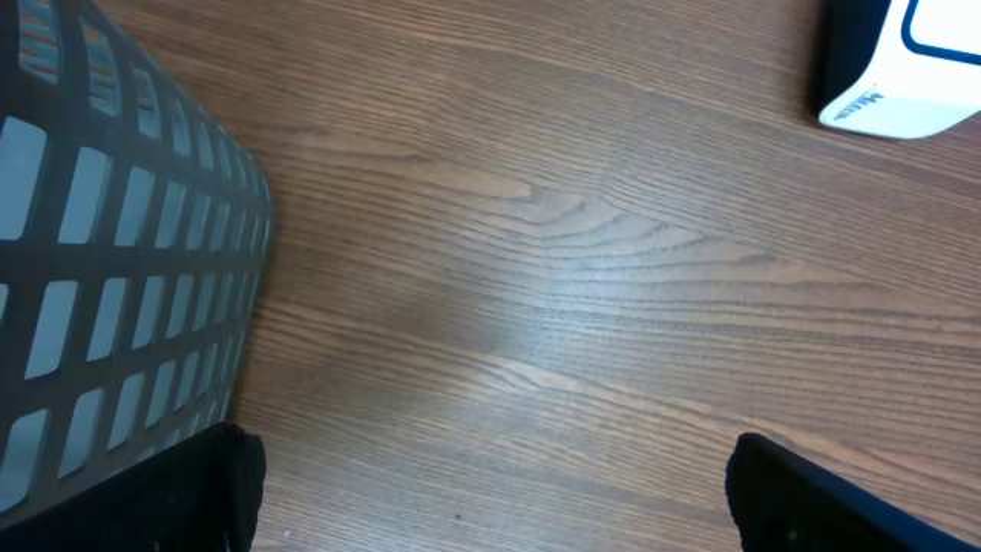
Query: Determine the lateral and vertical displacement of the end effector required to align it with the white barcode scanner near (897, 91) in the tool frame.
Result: 25.5 cm to the right, 4.1 cm up
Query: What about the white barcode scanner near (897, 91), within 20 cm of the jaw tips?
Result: no
